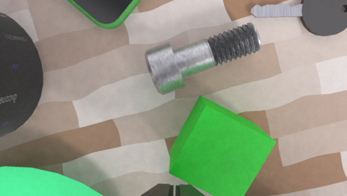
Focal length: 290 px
[INFO] larger camera distance the key at column 310, row 15 or the block at column 218, row 150: the key
[INFO] depth at the bolt at column 198, row 56: 14.1 centimeters
[INFO] depth at the spot at pixel column 277, row 73: 16.1 centimeters
